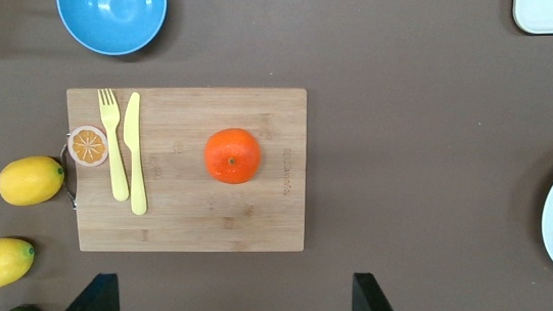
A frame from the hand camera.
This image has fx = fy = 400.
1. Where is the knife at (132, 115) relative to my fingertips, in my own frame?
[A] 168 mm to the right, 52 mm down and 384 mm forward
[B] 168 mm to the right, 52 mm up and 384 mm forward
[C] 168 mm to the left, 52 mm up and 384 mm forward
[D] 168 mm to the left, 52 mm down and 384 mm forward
[C]
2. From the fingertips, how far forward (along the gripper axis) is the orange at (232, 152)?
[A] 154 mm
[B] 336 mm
[B]
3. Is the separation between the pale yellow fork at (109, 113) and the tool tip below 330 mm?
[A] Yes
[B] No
[B]
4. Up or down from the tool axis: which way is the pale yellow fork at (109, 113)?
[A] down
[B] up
[B]
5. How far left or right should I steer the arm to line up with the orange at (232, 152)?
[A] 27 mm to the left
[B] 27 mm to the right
[A]
